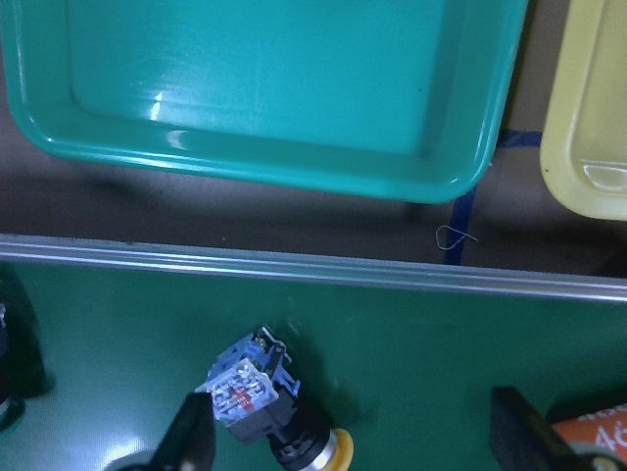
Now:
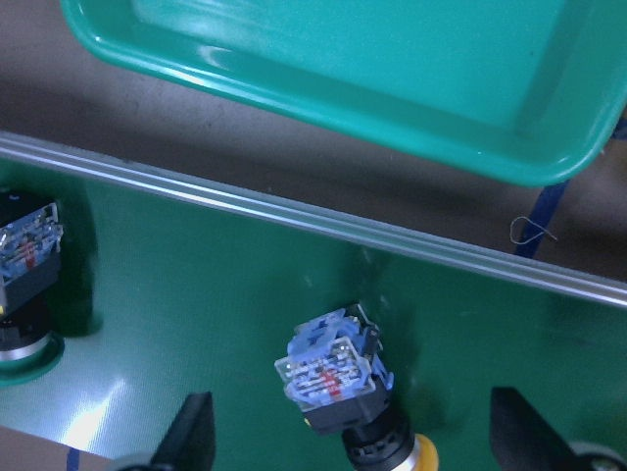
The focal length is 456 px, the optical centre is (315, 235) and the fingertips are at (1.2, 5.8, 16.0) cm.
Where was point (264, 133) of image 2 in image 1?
[209, 192]
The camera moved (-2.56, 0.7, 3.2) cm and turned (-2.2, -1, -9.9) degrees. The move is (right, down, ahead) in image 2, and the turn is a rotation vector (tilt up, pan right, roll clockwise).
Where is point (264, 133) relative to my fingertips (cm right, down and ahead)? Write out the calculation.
In image 1: (209, 192)
Lens distortion: small
Without the rotation = (209, 192) rotated by (2.2, 1, 9.9) degrees = (227, 158)
Shift in x = 227 − 264 = -37 px
Pixels from centre = 227 − 315 = -88 px
Depth = (focal length × move right − pixels from centre × move ahead) / shift = (456 × (-2.56) − (-88) × 3.2) / (-37) = (-1167.36 − (-281.6)) / (-37) = -885.76 / (-37) = 23.9 cm
Right of the camera = (x − centre x) × depth / focal length = (264 − 315) × 23.9 / 456 = -2.7 cm
Down from the camera = (y − centre y) × depth / focal length = (133 − 235) × 23.9 / 456 = -5.3 cm
From the fingertips = (right, down, depth) − fingertips = (-2.7, -5.3, 23.9) − (1.2, 5.8, 16.0) = (-3.9, -11.1, 7.9) cm
Between the fingers? no
